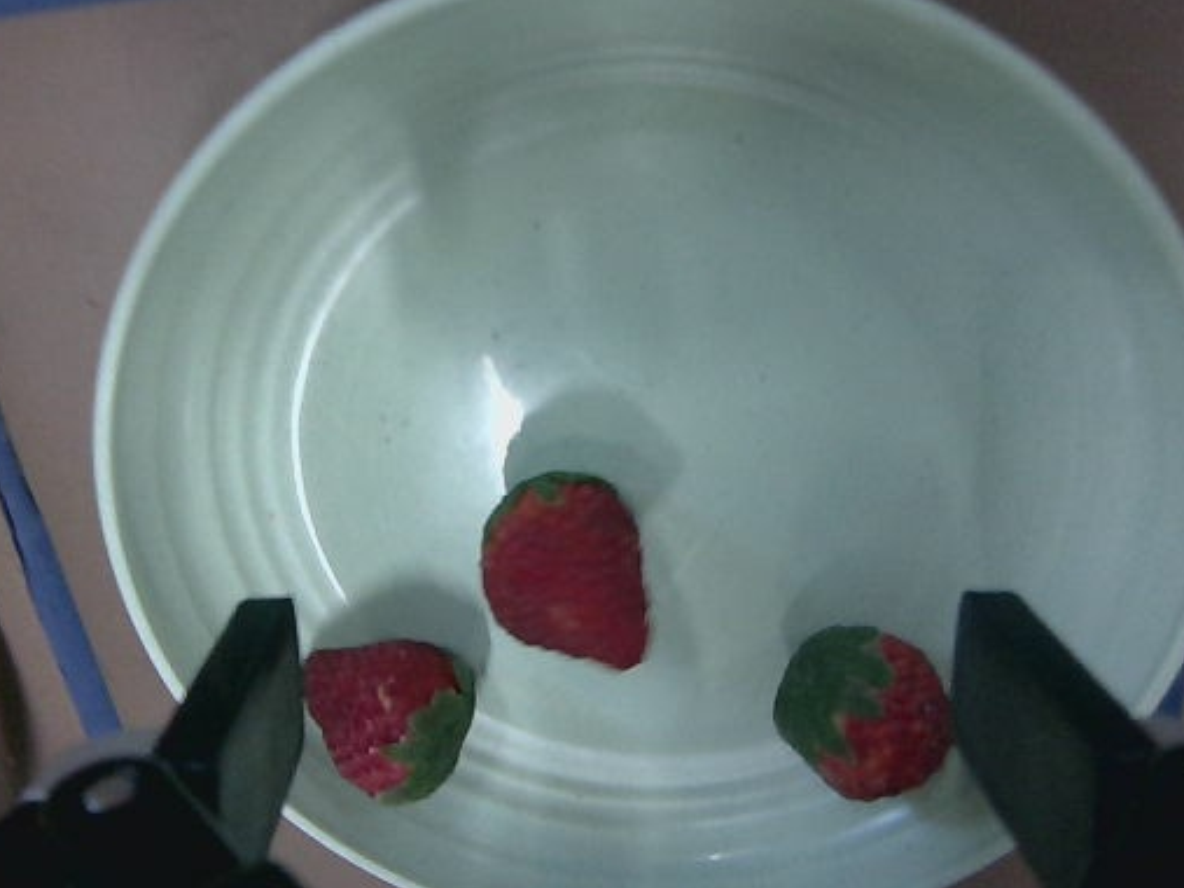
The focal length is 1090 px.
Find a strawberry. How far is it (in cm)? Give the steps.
Location: (561, 540)
Edge pixels: (565, 473), (565, 653)
Span in the image = 653 - 473 = 180 px
Physical span ~ 3.5 cm
Distance from the camera = focal length * physical span / span in the image = 1090 * 3.5 / 180 = 21.2 cm
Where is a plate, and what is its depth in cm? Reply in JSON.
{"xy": [711, 225], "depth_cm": 18.5}
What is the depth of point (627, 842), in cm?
23.5
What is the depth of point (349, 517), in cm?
21.6
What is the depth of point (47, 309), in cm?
21.1
